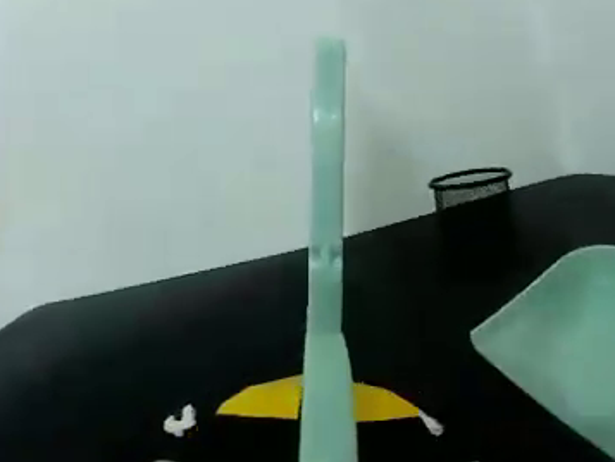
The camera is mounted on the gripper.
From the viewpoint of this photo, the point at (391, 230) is 58 centimetres away.
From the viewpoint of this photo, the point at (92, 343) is 37 centimetres away.
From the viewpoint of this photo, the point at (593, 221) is 36 centimetres away.
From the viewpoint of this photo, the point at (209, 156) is 57 centimetres away.
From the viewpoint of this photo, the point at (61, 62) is 50 centimetres away.
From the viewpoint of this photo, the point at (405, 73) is 57 centimetres away.
